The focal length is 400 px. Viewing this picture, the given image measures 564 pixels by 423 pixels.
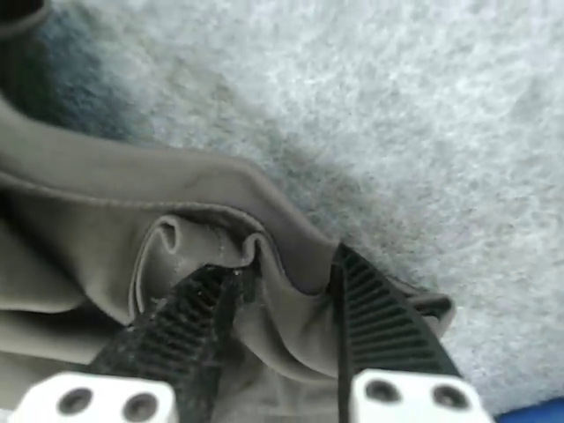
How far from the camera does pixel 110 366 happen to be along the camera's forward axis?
3.23 inches

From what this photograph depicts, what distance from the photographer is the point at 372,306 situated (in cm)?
10.0

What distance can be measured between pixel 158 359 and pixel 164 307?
1.5 centimetres

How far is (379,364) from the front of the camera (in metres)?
0.084

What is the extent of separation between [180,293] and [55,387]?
3.5 cm

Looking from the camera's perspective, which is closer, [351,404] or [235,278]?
[351,404]

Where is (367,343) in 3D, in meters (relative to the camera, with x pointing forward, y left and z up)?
(0.089, -0.020, -0.030)

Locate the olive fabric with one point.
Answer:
(133,194)

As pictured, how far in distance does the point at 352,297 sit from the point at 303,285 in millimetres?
21

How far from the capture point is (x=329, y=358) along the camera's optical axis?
126mm

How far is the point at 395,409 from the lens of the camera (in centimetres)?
7.2

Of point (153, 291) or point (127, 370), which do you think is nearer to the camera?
point (127, 370)

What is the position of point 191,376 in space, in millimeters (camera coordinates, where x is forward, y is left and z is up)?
(82, 17, -35)

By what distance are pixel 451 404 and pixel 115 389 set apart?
0.063m

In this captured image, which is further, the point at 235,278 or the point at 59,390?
the point at 235,278

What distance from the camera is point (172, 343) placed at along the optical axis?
9.0 centimetres

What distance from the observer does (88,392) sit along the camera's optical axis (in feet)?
0.245

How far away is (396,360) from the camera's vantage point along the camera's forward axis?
3.33 inches
